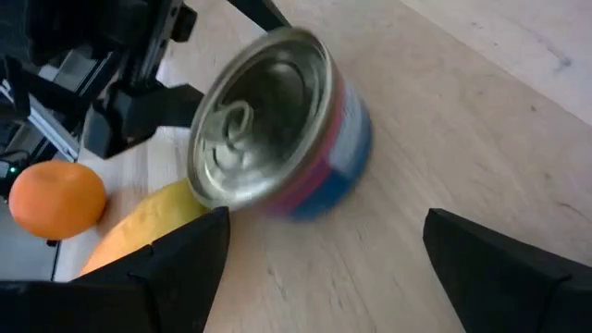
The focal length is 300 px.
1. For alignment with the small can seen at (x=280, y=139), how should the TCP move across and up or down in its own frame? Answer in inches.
Left by 0.7 in, then up by 1.0 in.
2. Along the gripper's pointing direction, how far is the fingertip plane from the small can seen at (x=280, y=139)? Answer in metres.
Roughly 0.020 m.
